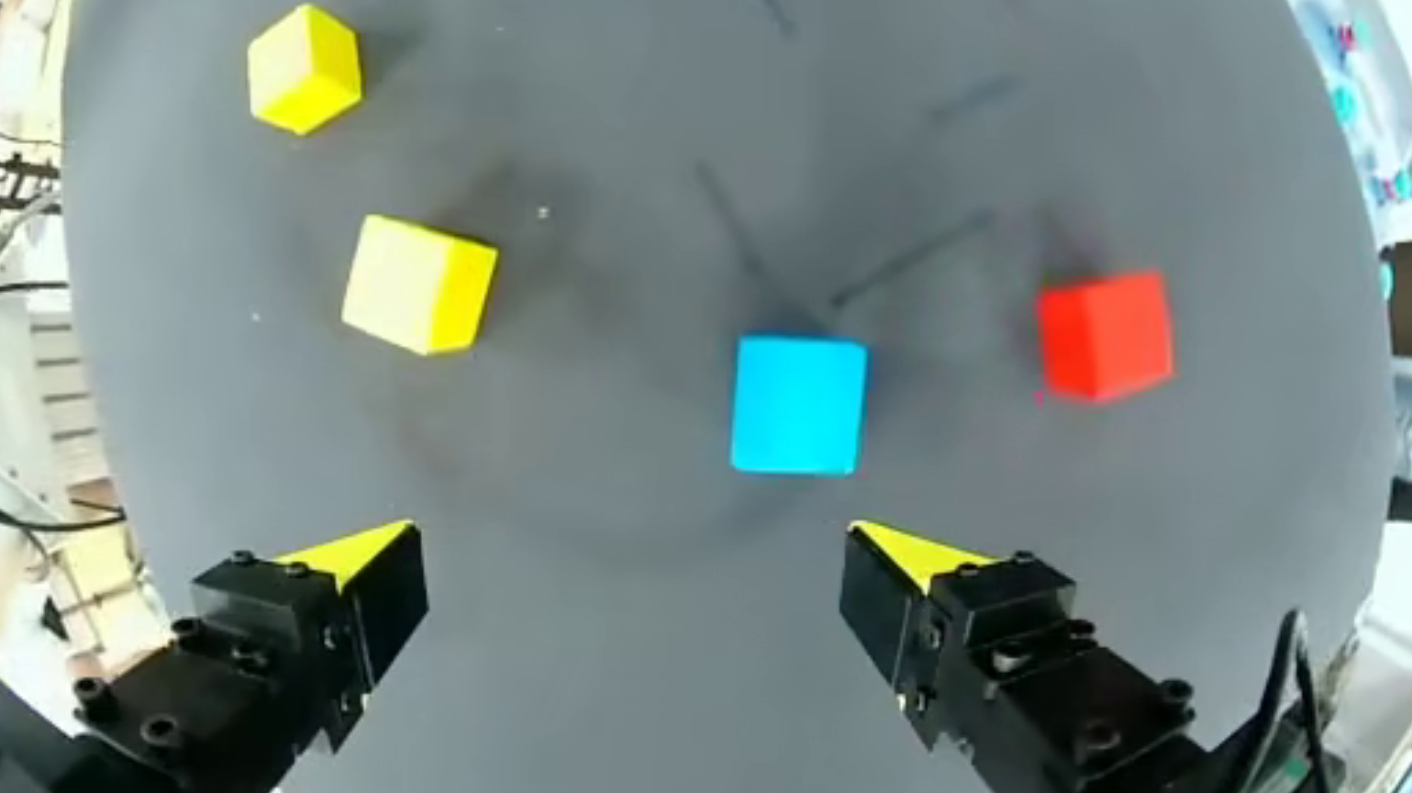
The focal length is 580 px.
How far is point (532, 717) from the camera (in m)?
0.172
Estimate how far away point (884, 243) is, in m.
0.154
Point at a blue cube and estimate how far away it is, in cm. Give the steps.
Location: (799, 406)
Endpoints: (795, 472), (803, 337)
Size in the image = sqrt((803 - 795)^2 + (472 - 337)^2) = 135 px
Physical size ≈ 3.1 cm
Depth = focal length * physical size / size in the image = 580 * 3.1 / 135 = 13.3 cm
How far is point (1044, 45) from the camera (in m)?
0.144
